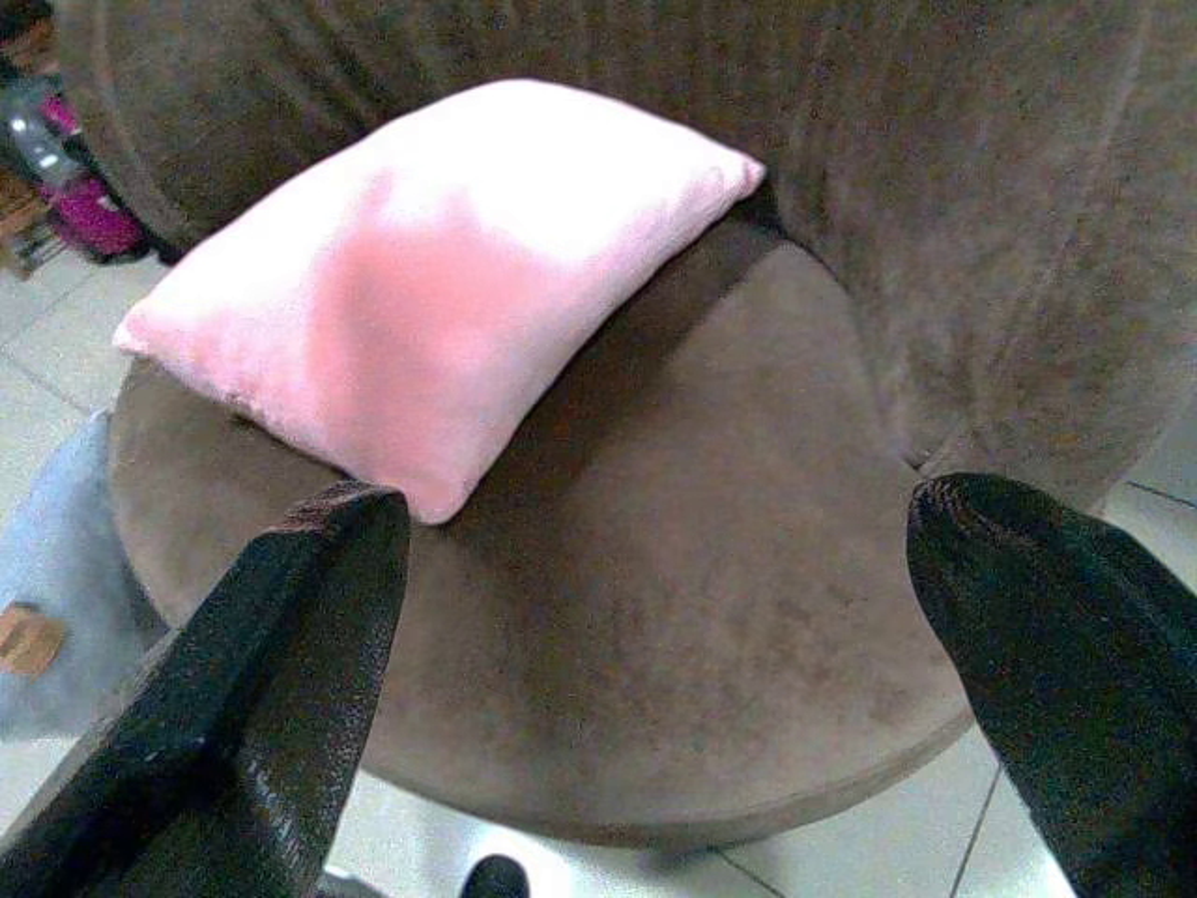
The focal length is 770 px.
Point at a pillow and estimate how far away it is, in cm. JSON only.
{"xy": [432, 281], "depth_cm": 45.8}
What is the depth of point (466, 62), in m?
0.656
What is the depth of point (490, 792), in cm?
40.4
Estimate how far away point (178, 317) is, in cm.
49.3
